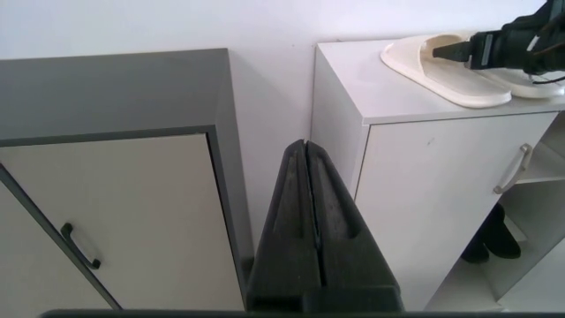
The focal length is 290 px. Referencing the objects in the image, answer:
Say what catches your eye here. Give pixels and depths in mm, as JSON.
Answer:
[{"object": "slippers", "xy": [451, 71], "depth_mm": 448}]

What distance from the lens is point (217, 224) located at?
1.452 ft

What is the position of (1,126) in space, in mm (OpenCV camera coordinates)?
(-374, -48, 379)

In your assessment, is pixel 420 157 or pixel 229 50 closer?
pixel 420 157

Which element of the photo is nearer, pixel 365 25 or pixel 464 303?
pixel 365 25

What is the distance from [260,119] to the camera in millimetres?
668

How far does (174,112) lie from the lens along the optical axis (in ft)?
1.307

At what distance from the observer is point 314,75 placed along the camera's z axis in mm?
615

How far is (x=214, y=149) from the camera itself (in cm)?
37.7

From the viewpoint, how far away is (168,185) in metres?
0.383

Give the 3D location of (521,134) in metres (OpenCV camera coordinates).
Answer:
(0.337, -0.040, 0.403)

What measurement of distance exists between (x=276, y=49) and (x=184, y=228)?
0.382 meters

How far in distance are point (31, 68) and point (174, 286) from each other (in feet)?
1.577

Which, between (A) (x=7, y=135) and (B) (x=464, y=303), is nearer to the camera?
(A) (x=7, y=135)

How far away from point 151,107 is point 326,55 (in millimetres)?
314

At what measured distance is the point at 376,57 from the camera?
20.17 inches

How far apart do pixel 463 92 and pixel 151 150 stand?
421 mm

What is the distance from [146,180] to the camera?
37.5 cm
